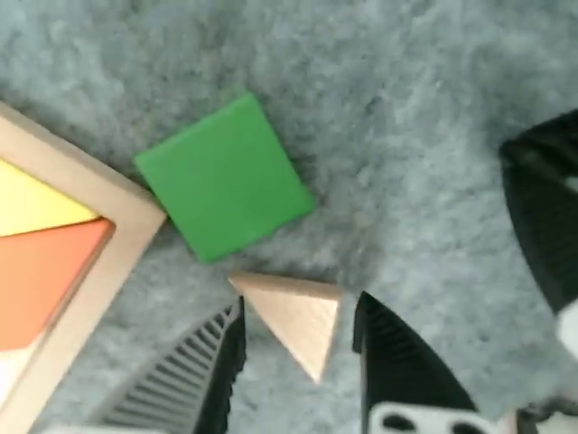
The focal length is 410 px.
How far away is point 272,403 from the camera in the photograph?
166mm

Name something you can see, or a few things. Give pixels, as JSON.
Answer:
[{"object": "plain pale-wood triangle", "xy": [296, 312]}]

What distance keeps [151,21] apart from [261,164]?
0.041m

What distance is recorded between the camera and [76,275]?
0.399ft

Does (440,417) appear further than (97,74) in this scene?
No

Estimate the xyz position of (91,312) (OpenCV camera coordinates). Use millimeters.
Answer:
(-60, 32, 132)

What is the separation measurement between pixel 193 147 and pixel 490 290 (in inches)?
4.11

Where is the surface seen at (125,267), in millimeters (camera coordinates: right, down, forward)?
(-47, 16, 123)

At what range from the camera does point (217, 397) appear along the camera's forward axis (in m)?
0.087

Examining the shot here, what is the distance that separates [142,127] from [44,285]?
5.7 centimetres

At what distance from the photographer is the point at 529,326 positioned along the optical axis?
143 millimetres

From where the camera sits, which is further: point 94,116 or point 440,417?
point 94,116

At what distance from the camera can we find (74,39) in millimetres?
96

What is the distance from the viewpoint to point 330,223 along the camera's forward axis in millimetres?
122

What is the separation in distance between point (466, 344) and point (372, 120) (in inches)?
3.77

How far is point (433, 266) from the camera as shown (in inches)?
5.12

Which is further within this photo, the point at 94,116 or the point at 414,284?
the point at 414,284

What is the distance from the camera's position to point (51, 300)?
0.125 metres
